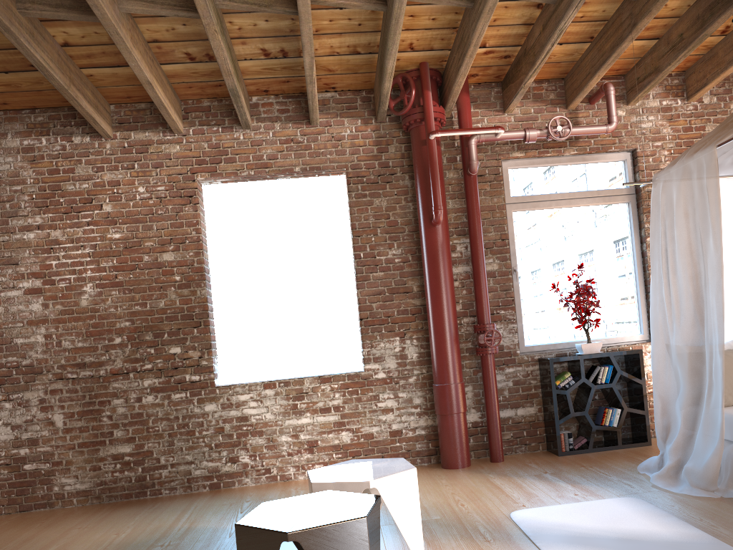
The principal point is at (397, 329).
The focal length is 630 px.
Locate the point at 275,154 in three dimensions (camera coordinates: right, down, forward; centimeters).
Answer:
(-108, -154, 554)

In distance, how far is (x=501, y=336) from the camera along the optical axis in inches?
207

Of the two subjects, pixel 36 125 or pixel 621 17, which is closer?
pixel 621 17

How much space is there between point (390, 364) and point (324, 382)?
599mm

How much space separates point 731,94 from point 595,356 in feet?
9.49

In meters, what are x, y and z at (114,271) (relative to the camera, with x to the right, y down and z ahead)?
(-2.42, -0.49, 5.39)

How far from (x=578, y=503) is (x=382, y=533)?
1.24 m

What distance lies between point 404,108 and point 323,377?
238 cm

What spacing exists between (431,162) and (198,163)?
2020 millimetres

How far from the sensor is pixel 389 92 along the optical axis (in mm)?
5084

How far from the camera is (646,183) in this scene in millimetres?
4495

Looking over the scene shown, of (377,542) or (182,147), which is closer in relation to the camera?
(377,542)

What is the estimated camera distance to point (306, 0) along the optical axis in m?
3.74

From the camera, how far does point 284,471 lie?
18.0 ft

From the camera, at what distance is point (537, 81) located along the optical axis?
19.0 ft

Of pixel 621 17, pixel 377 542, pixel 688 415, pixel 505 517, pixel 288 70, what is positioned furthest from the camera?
pixel 288 70

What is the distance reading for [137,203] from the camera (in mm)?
5413

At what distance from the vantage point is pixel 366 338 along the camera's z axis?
18.3ft

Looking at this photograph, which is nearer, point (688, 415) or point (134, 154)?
point (688, 415)

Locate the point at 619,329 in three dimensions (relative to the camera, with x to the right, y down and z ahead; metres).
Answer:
(2.08, -0.01, 5.91)

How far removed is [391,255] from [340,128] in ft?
3.97

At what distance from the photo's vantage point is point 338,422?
554cm

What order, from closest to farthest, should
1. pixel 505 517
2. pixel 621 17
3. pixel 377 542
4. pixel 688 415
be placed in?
pixel 377 542 → pixel 505 517 → pixel 688 415 → pixel 621 17
